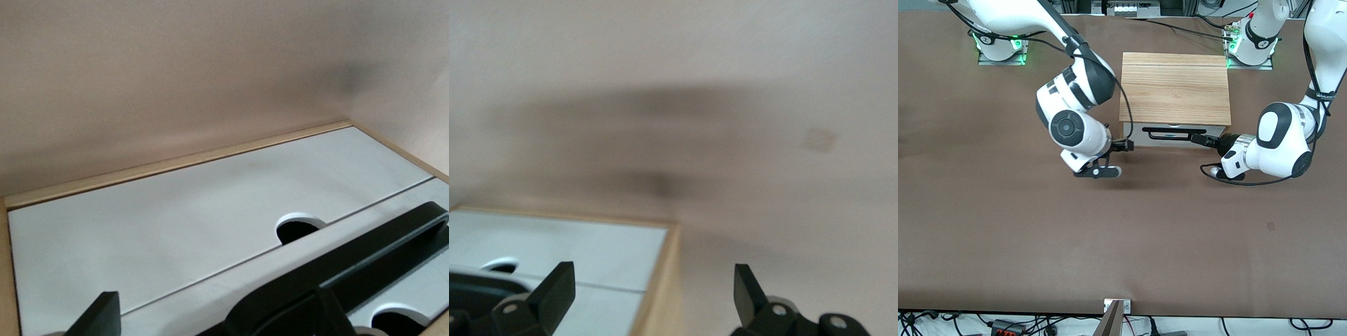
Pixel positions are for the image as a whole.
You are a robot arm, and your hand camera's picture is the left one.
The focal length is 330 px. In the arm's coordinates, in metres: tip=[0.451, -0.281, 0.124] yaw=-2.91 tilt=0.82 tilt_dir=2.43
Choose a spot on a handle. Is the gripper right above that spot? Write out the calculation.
Handle: pixel (346, 265)
Where the gripper would land: (218, 295)
Gap right in the image ≈ 0.067 m
Gap up in the image ≈ 0.000 m
Image right, in the arm's axes = (cos(yaw), sin(yaw)) = (cos(-2.91), sin(-2.91)) = (-0.973, -0.230)
Image up, in the arm's axes = (-sin(yaw), cos(yaw)) = (0.230, -0.973)
Move = gap right · image right + gap up · image up = 0.067 · (-0.973, -0.230) + 0.000 · (0.230, -0.973) = (-0.065, -0.015) m
Target = tip + move = (0.451, -0.281) + (-0.065, -0.015) = (0.386, -0.296) m
Distance to move = √((-0.065)² + (-0.015)²) = 0.067 m
Lined up (within 0.02 m)? 0.067 ≥ 0.02, so no
